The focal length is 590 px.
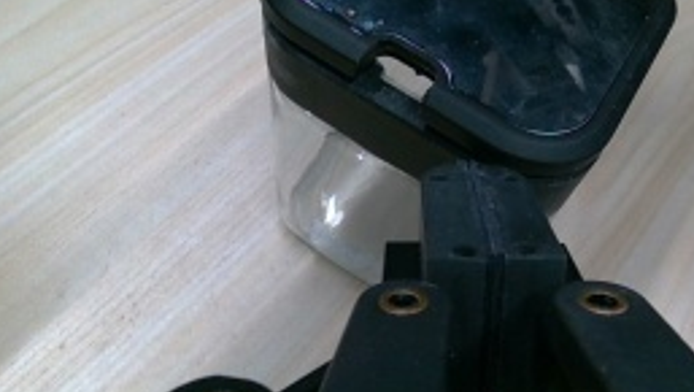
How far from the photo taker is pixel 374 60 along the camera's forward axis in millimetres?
108

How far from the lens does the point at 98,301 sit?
0.171 metres

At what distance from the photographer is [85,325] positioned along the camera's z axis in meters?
0.167

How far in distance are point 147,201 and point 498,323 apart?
13.6cm

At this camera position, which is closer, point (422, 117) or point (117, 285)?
point (422, 117)

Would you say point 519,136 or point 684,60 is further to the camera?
point 684,60

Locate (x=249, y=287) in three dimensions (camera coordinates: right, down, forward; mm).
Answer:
(-27, 27, 175)

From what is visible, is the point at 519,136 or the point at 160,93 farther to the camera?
the point at 160,93

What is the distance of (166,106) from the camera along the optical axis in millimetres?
206

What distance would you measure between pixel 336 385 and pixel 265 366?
0.109 metres

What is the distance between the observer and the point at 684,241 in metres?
0.192

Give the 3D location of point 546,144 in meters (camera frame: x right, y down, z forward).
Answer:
(0.035, -0.009, 0.098)

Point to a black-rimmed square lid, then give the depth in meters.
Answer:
(479, 12), 0.113 meters

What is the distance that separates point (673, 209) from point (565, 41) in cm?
12.2

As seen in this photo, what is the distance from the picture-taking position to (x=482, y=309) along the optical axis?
78 mm

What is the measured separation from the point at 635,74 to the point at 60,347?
6.13 inches

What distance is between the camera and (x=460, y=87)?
10.3 centimetres

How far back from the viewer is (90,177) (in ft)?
0.625
